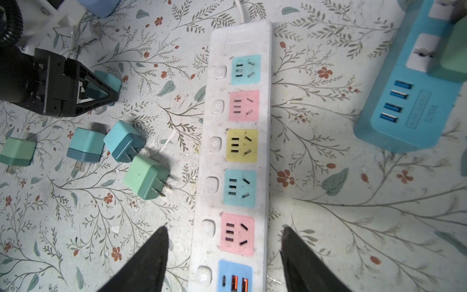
Prompt: Given a maximum fingertip travel of 0.1 metres, is the white power strip out of reach of the gripper?
1. Yes
2. No
Response: 2. No

Prompt: If the robot picked up the green adapter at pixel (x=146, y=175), which horizontal direction would it need to carry it to reach the white power strip?
1. left
2. right
Response: 2. right

Prompt: Looking at this image, if the gripper moves 0.05 metres forward, will the fingertips stop short of the green adapter?
1. Yes
2. No
Response: 1. Yes

Prompt: Looking from the green adapter in the image, is the white power strip up or down?
1. up
2. down
Response: 2. down

